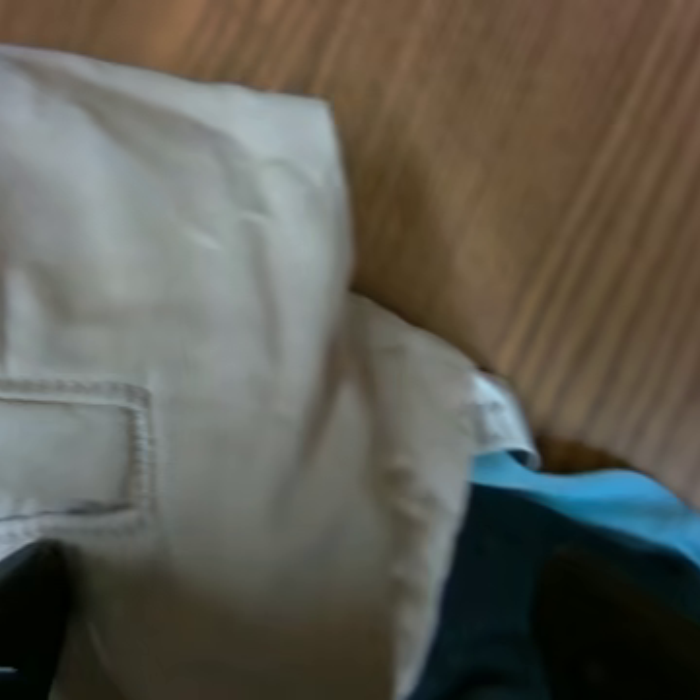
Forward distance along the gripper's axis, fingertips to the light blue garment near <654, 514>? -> 0.080 m.
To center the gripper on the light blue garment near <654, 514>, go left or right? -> Right.
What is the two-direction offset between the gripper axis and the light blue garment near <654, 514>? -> 0.107 m to the right and 0.053 m down.
